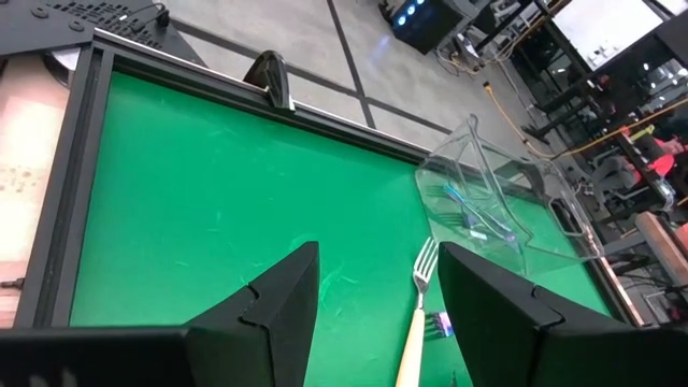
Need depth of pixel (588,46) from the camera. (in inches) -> ~174.7 inches
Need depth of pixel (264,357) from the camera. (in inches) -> ~2.3 inches
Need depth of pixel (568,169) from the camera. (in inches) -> ~161.0 inches
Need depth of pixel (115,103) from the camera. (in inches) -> ~10.2 inches
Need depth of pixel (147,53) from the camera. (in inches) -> ~11.3 inches
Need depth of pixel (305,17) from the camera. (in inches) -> ~90.8 inches
